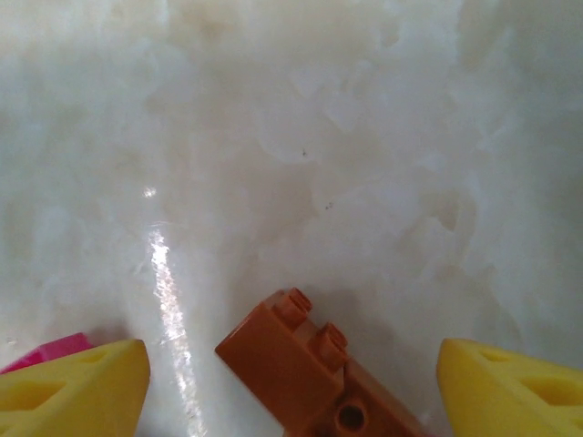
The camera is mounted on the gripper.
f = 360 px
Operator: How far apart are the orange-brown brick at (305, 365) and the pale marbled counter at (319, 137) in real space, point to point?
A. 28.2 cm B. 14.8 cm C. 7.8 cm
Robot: C.
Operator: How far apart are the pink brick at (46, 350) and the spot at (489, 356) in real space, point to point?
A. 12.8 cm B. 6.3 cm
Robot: A.
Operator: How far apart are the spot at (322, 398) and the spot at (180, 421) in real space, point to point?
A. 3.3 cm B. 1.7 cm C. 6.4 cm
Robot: C.
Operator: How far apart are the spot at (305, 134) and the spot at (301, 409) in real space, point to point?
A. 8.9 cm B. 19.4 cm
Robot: A.
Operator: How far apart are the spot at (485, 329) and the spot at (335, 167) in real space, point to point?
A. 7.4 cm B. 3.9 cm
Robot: A.
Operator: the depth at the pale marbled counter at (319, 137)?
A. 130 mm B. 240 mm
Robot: A.
